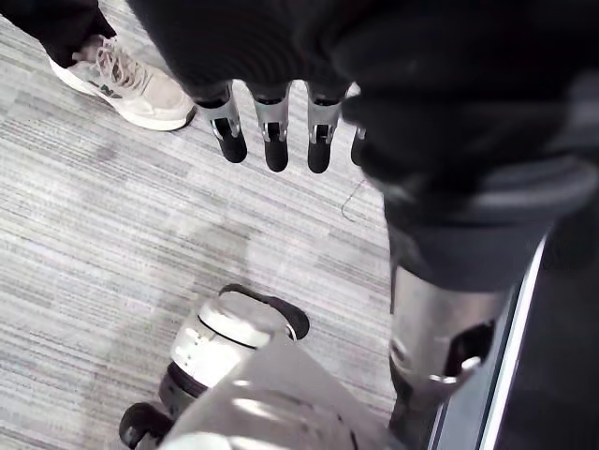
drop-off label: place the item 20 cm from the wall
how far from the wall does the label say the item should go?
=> the label says it should go 20 cm from the wall.
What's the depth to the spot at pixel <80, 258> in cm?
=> 50.7cm
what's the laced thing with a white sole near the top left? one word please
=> shoe
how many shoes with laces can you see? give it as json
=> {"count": 1}
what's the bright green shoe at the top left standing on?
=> the shoe is actually beige, not bright green, and it's on the grey floor.
